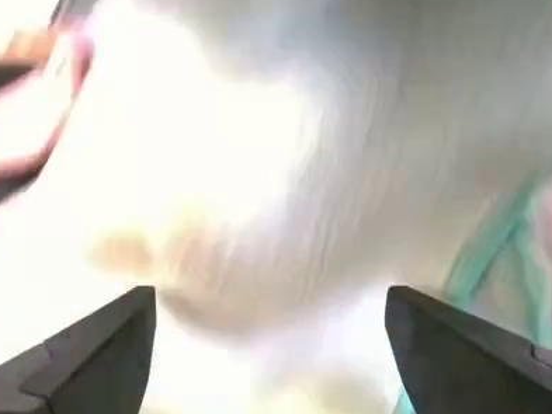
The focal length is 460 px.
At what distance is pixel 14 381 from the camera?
2.27 inches

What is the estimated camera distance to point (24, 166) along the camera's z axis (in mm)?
341

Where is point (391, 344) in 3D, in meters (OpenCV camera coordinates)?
(0.026, 0.032, 0.106)

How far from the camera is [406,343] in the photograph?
0.098m

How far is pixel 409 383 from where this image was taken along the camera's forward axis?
9.7 centimetres

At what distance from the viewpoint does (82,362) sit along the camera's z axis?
0.064m

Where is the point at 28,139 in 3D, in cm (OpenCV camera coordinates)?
(-20.0, -5.5, 35.1)

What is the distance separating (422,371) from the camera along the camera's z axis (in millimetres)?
92

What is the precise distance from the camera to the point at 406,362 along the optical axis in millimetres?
98

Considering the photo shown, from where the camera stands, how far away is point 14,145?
0.348 m

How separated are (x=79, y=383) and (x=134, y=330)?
2.3 cm

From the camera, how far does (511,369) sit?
6.9 cm

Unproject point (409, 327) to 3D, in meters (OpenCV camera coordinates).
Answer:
(0.027, 0.025, 0.097)
